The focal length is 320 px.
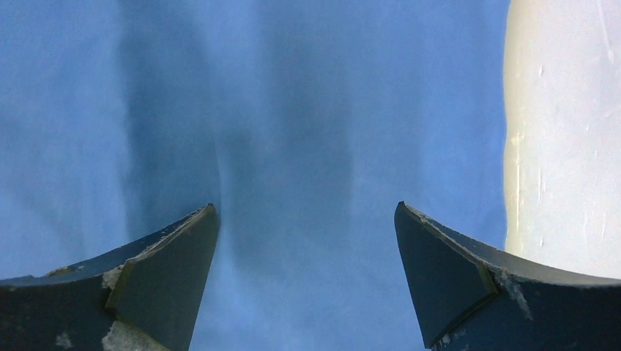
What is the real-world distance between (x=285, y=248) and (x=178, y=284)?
0.248 ft

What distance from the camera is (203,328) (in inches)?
6.17

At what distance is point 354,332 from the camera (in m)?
0.20

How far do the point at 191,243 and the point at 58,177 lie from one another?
0.215 feet

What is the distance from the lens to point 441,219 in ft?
0.73

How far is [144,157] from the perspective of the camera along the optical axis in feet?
0.46

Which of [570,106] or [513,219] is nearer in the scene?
[570,106]

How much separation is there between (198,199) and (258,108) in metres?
0.05

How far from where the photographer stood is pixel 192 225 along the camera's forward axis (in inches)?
4.62

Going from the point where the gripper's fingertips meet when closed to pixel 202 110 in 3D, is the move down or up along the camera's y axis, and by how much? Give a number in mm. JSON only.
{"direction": "up", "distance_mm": 48}

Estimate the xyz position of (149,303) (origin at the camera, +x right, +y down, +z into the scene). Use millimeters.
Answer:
(-43, 35, 86)

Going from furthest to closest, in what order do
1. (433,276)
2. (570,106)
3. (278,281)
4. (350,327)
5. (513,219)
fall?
(513,219) → (570,106) → (350,327) → (278,281) → (433,276)

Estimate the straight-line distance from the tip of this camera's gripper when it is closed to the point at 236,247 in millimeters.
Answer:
42

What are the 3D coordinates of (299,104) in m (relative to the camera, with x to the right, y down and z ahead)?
(-0.005, -0.039, 0.170)

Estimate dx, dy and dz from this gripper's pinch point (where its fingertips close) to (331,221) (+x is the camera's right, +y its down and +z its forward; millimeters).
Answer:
(15, 10, 34)

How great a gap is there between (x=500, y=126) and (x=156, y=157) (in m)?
0.24

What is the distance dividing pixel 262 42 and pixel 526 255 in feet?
0.86

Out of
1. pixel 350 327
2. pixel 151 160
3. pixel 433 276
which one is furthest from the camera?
pixel 350 327

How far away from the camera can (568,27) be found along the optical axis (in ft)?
0.71

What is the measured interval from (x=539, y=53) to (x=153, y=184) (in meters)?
0.28

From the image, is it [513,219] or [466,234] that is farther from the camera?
[513,219]

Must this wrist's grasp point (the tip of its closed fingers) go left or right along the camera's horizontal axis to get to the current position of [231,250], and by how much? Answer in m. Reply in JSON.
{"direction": "left", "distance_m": 0.037}

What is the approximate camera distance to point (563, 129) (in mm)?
225

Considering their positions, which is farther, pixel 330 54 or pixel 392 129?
pixel 392 129

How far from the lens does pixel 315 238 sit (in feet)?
0.59

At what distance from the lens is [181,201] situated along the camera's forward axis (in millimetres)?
148

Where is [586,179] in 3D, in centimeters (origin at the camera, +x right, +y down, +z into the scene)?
(19.2, 0.2, 21.7)
